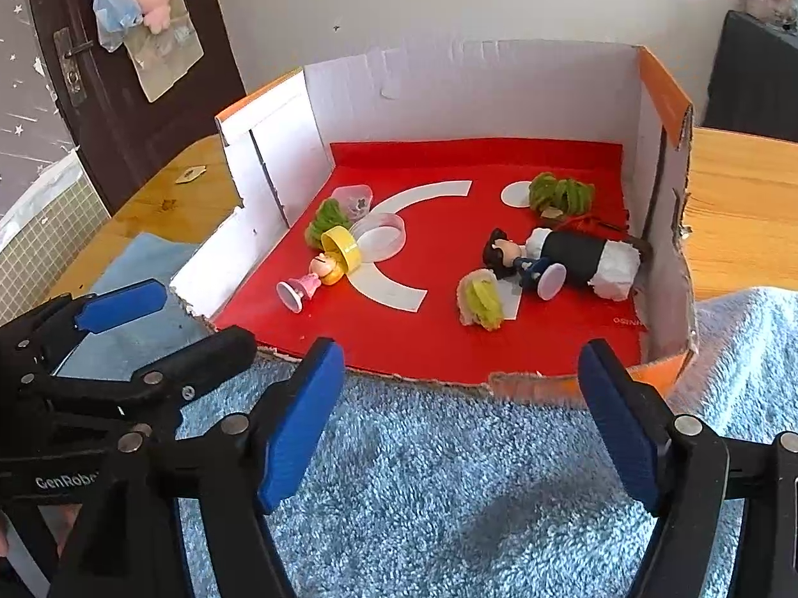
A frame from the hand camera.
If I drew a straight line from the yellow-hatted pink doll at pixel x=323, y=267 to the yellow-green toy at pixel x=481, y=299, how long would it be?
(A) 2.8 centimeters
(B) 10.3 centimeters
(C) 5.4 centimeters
B
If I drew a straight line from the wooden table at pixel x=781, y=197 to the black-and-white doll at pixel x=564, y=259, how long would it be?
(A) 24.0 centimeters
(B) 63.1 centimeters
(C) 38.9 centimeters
A
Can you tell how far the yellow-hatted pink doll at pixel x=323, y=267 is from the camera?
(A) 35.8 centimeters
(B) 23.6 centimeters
B
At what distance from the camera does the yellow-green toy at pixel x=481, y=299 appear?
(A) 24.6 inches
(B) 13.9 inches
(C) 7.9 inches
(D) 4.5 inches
C
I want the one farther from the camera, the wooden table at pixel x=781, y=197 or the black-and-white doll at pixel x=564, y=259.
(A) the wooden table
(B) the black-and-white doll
A
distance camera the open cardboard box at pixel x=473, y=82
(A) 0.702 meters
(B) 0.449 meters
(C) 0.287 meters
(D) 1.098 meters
C
